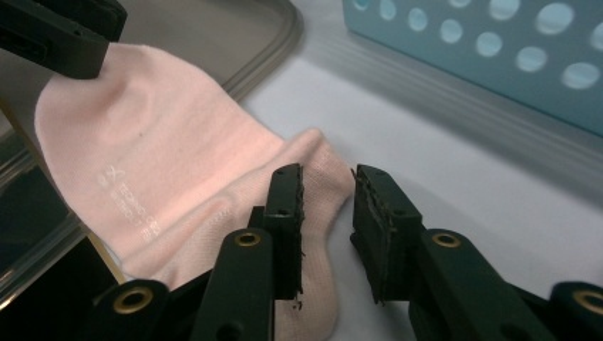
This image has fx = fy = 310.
camera depth of the spot at pixel (x=394, y=311) ... 0.096 m.
Euclidean distance the spot at pixel (x=125, y=122) to the spot at pixel (x=580, y=273) ... 0.173 m.
camera-to-spot at pixel (x=125, y=122) distance ... 0.133 m.
the spot at pixel (x=394, y=311) distance from the spot at pixel (x=144, y=26) ... 0.221 m.
